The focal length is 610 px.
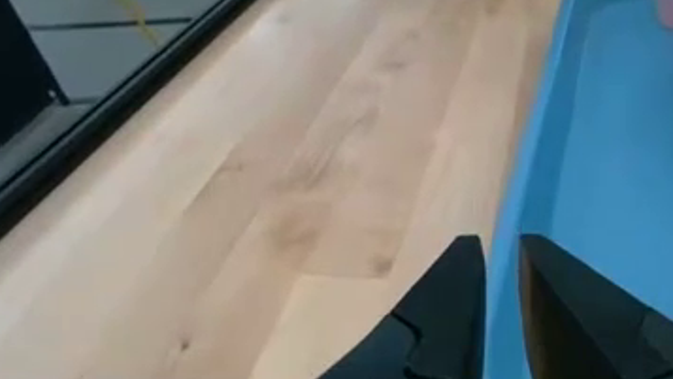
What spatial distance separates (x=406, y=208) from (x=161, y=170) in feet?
0.62

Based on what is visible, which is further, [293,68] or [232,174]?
[293,68]

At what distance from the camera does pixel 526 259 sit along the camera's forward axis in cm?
9.4

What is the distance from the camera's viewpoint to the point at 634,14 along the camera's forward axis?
0.45 meters

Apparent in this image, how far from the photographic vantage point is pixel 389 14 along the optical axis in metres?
0.56

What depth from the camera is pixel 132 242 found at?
1.283 ft

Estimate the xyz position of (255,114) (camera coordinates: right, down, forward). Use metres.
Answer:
(-0.060, -0.058, 0.478)

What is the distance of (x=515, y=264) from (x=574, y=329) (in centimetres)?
21.0

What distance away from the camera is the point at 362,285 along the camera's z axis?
0.31 m

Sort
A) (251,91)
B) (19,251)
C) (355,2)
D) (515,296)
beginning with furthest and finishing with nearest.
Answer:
(355,2)
(251,91)
(19,251)
(515,296)

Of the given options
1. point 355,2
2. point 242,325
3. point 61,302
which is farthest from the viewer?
point 355,2

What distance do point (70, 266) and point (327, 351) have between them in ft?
0.60

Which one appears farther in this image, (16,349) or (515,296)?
(16,349)

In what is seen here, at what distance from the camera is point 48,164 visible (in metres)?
0.47

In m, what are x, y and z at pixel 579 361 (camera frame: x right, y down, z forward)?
(0.029, 0.021, 0.070)

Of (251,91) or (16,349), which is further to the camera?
(251,91)

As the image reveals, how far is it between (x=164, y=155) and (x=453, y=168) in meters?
0.22

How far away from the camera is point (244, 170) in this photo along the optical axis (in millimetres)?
421

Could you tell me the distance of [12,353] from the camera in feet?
1.13

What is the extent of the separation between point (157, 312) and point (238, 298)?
0.143 ft

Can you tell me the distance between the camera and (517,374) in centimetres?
24.3

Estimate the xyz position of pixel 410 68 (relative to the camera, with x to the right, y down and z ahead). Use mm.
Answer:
(58, -95, 473)

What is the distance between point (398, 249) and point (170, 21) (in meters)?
3.08
